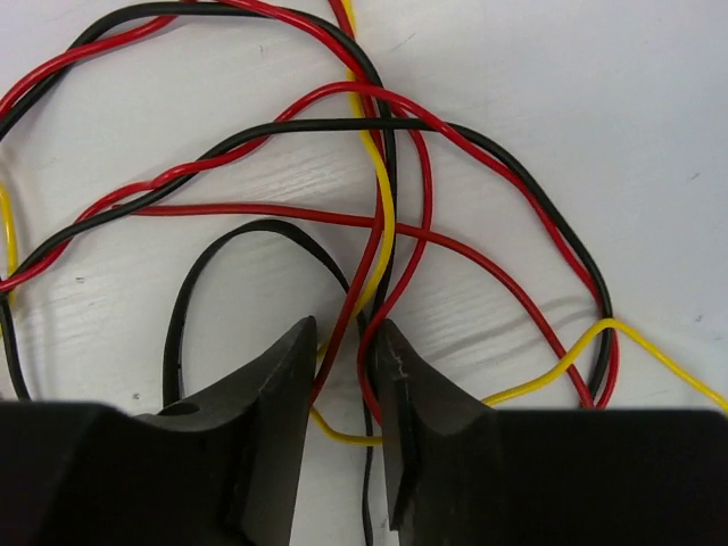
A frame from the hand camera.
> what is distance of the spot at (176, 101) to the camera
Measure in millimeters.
Roughly 131 millimeters.
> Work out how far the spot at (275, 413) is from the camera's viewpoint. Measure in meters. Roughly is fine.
Roughly 0.08 meters from the viewpoint.
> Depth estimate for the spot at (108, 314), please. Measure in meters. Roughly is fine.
Maybe 0.15 meters.
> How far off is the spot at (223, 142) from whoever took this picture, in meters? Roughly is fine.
It's roughly 0.13 meters from the lens.
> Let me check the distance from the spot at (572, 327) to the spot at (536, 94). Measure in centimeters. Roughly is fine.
approx 7 centimeters
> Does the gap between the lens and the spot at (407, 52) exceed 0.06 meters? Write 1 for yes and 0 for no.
1
